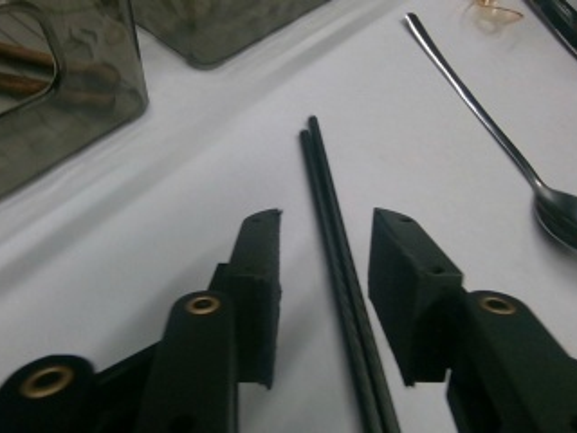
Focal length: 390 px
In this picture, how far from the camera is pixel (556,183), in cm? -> 18.9 centimeters
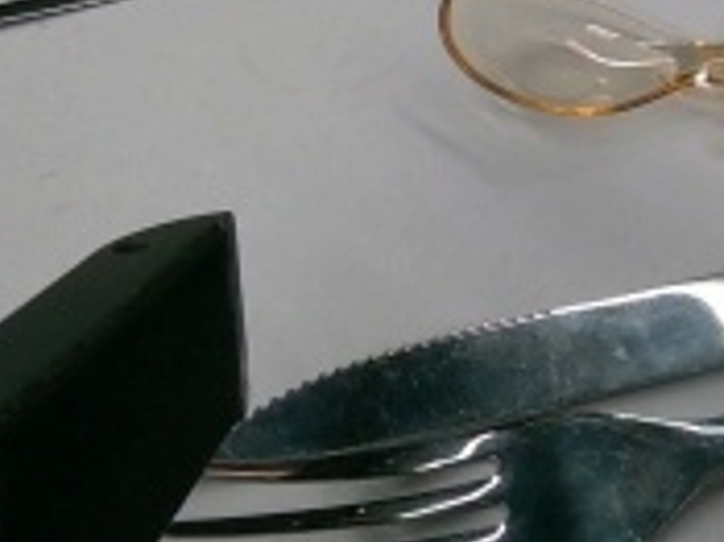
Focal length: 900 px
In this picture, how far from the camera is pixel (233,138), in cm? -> 16.6 centimeters
